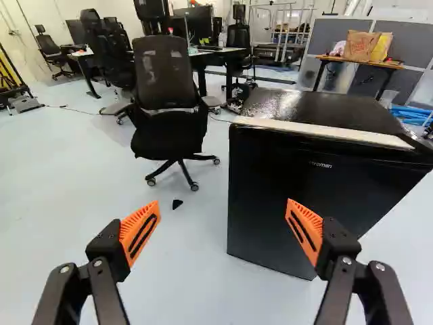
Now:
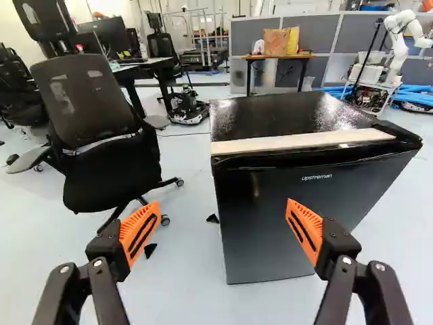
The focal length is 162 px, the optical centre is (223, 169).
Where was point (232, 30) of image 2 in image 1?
[314, 27]
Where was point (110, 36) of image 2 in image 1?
[196, 23]
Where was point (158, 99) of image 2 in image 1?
[222, 86]
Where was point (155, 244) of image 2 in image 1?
[182, 202]
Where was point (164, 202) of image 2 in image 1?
[199, 173]
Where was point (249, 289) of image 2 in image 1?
[244, 266]
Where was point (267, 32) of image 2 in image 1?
[352, 33]
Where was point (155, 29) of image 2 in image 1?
[237, 20]
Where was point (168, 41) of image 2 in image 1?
[246, 33]
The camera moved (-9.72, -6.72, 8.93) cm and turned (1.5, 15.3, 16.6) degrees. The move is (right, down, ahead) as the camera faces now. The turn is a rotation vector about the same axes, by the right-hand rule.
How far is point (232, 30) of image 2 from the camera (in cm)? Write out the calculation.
In image 1: (314, 27)
Lens distortion: too large to triangulate
Depth by eye ~ 258.0 cm
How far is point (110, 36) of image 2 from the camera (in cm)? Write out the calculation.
In image 1: (196, 23)
Lens distortion: small
Corrected for the turn = (196, 23) rotated by (-1.5, -15.3, -16.6) degrees = (104, 35)
Shift in x = 104 - 110 = -6 px, too small to triangulate
Depth by eye ~ 161.1 cm
